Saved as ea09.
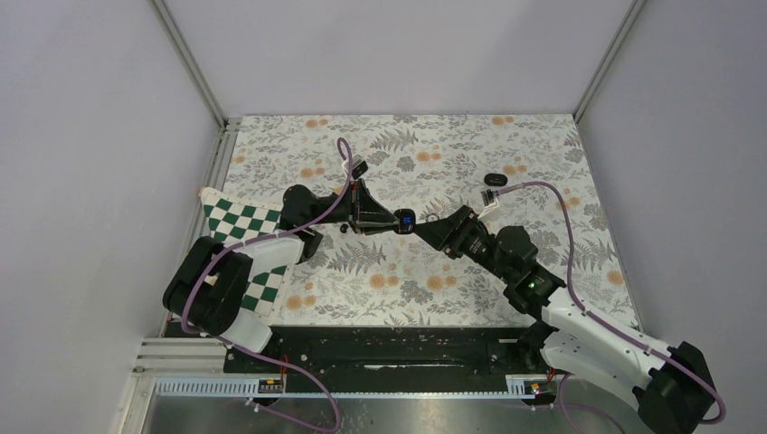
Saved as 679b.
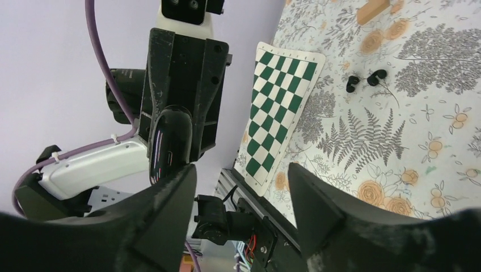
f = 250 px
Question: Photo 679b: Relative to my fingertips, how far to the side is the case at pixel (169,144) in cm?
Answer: left by 4.0 cm

